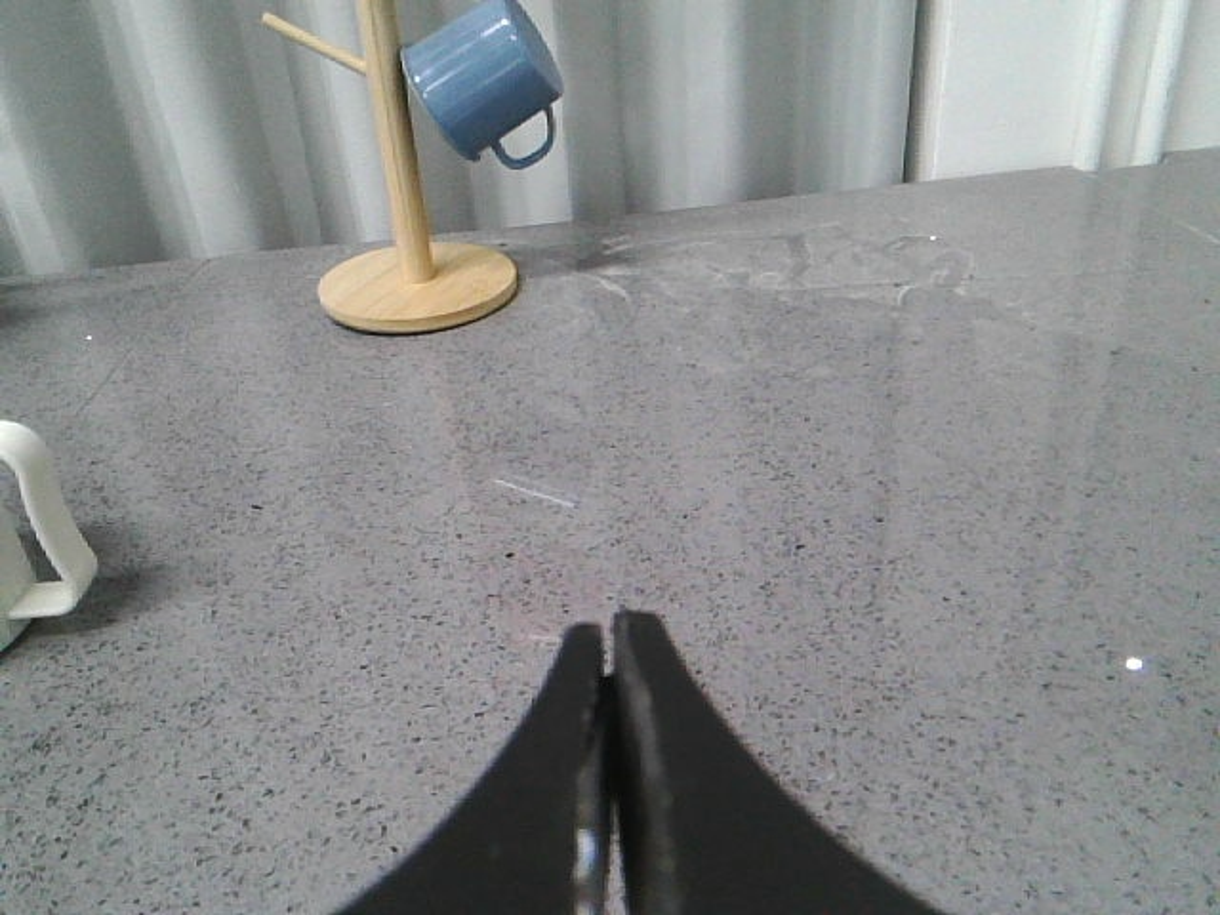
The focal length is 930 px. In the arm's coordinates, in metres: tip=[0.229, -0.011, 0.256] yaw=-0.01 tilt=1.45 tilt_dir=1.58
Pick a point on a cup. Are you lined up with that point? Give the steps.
Cup: pixel (485, 75)
Where the gripper would land, going straight down: below the image
Error right in the image ≈ -0.057 m
Error up in the image ≈ 0.444 m
Image right, in the arm's axes = (cos(yaw), sin(yaw)) = (cos(-0.01), sin(-0.01)) = (1.000, -0.010)
Image up, in the arm's axes = (-sin(yaw), cos(yaw)) = (0.010, 1.000)
Move = error right × image right + error up × image up = -0.057 × (1.000, -0.010) + 0.444 × (0.010, 1.000) = (-0.053, 0.445) m
Target = tip + move = (0.229, -0.011) + (-0.053, 0.445) = (0.176, 0.434) m
Length of the move = √((-0.053)² + 0.445²) = 0.448 m
Lined up (within 0.02 m)? 0.448 ≥ 0.02, so no
